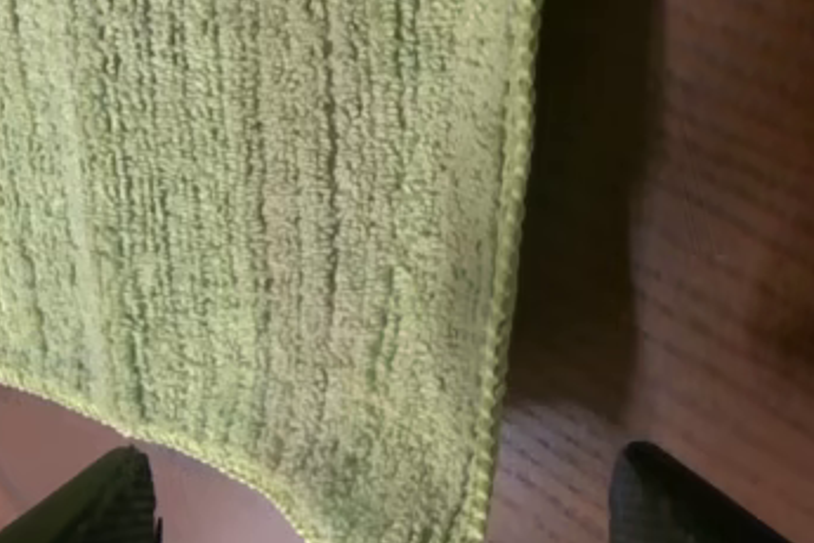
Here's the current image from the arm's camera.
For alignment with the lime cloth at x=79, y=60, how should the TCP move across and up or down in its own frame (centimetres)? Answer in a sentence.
In the gripper's own frame, pointing the fingers straight at the lime cloth at x=79, y=60 calls for a shift of 6 centimetres left and 4 centimetres up.
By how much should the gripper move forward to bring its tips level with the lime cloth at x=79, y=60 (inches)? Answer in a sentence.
Measured along the approach axis, the fingertips are short of the lime cloth at x=79, y=60 by 3 inches.
